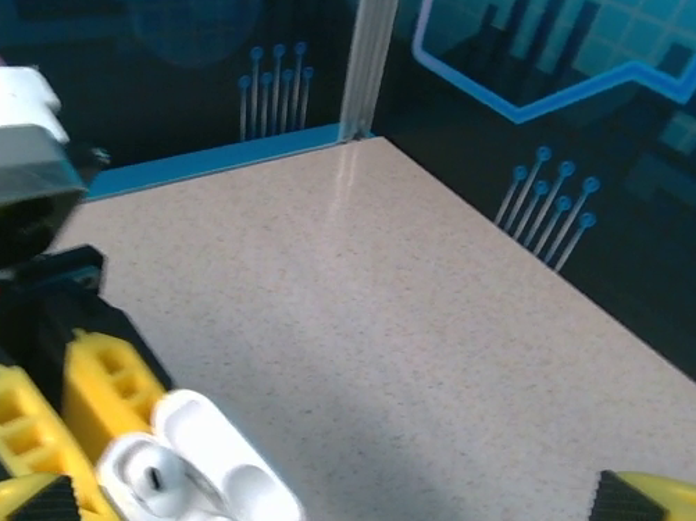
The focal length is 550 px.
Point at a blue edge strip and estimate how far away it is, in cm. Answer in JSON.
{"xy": [164, 171], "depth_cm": 77.4}
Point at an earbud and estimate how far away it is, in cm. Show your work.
Pixel: (154, 477)
Edge pixels: (132, 453), (184, 505)
Size in pixels = √((184 − 132)² + (505 − 453)²) = 74 px
True size ≈ 2.2 cm
Distance = focal length × true size / size in pixels = 550 × 2.2 / 74 = 16.4 cm
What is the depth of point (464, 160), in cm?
79.7
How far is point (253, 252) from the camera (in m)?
0.66
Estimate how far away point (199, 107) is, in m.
0.78
